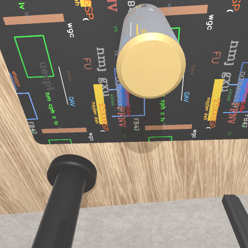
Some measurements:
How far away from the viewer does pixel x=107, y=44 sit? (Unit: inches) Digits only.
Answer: 11.6
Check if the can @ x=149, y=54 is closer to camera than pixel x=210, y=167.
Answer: yes
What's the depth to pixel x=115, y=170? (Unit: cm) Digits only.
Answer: 43.5
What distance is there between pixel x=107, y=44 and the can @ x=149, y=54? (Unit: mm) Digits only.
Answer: 145
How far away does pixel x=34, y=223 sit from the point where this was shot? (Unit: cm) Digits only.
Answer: 192.6
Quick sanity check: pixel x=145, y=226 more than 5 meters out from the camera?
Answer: no
